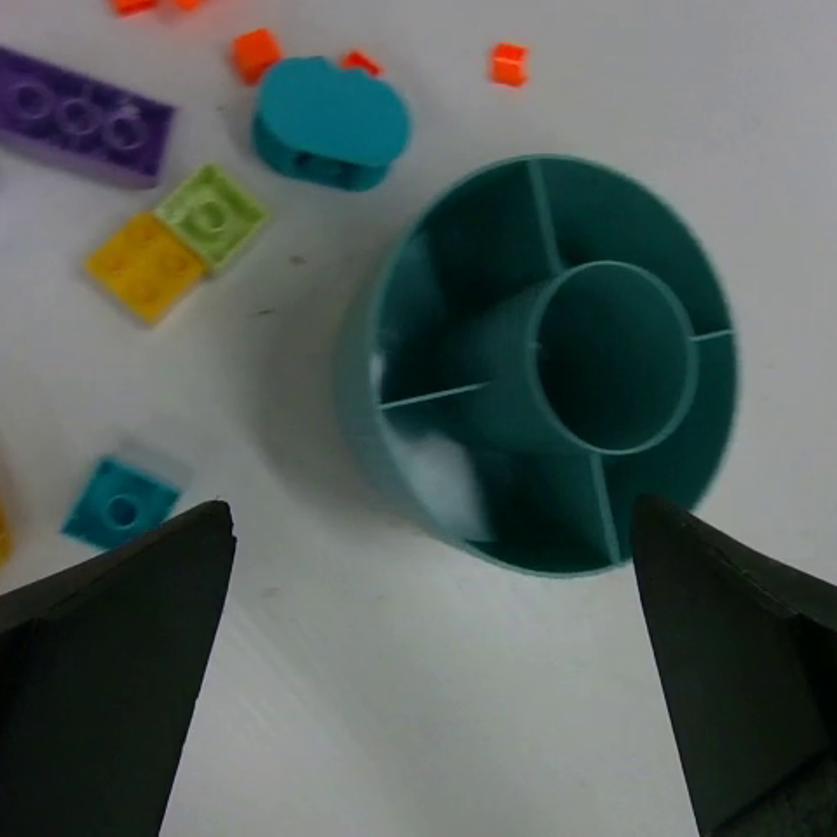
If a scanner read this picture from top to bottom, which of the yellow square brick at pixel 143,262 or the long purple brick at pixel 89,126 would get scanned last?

the yellow square brick

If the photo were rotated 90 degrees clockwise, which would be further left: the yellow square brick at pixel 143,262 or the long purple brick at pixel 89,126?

the yellow square brick

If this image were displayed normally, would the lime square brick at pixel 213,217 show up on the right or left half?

left

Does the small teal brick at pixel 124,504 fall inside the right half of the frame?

no

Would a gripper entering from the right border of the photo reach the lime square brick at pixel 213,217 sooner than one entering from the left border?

no

